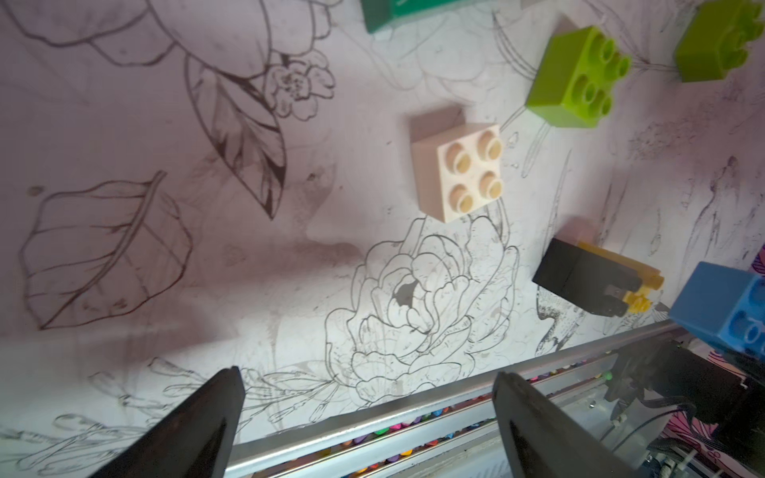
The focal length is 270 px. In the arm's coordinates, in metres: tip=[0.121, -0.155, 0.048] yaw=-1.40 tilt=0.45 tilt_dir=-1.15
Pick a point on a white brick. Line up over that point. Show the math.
White brick: at (458, 171)
Where the gripper would land: (334, 315)
Error right in the image ≈ 0.045 m
Error up in the image ≈ 0.065 m
Image right, in the arm's axes = (cos(yaw), sin(yaw)) = (cos(-1.40), sin(-1.40)) = (0.170, -0.985)
Image up, in the arm's axes = (-sin(yaw), cos(yaw)) = (0.985, 0.170)
Move = error right × image right + error up × image up = 0.045 × (0.170, -0.985) + 0.065 × (0.985, 0.170) = (0.072, -0.033) m
New position = tip + move = (0.121, -0.155) + (0.072, -0.033) = (0.193, -0.188) m
Length of the move = √(0.072² + (-0.033)²) = 0.079 m
Lined up before the move (within 0.02 m)? 0.079 ≥ 0.02, so no
